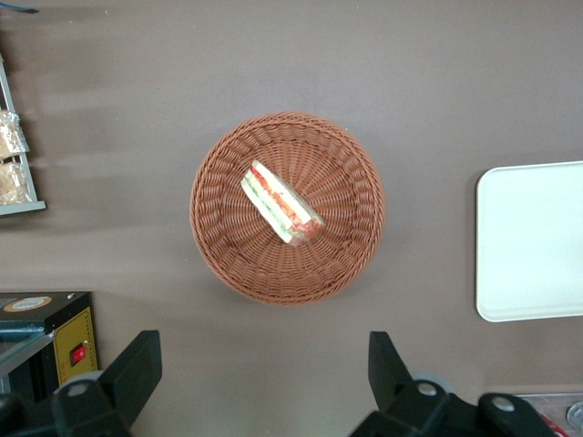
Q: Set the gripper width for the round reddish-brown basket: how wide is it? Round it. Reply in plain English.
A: Edge to edge, the round reddish-brown basket spans 0.29 metres.
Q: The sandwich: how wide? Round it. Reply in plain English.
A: The sandwich has a width of 0.06 metres.
